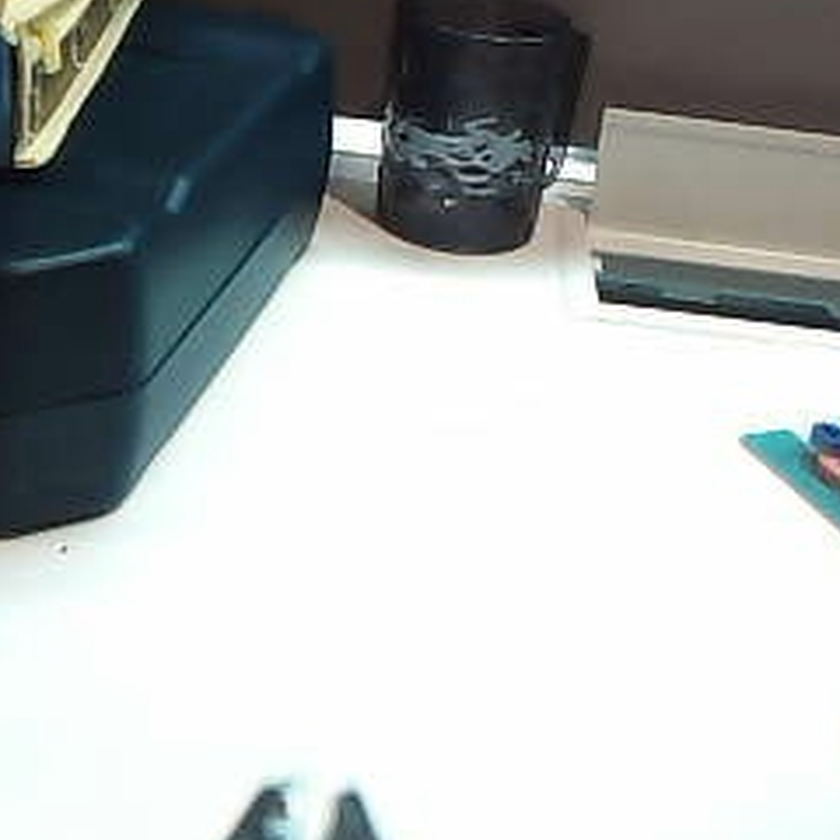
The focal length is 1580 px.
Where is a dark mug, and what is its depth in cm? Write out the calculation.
Pixel: (488, 64)
Edges: (385, 112), (566, 132)
Apparent span = √((566 − 385)² + (132 − 112)²) = 182 px
True span ≈ 8.1 cm
Distance = focal length × true span ÷ apparent span = 1580 × 8.1 ÷ 182 = 70.3 cm
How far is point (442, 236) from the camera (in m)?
0.69
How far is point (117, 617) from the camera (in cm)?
43.2
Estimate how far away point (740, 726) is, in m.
0.42
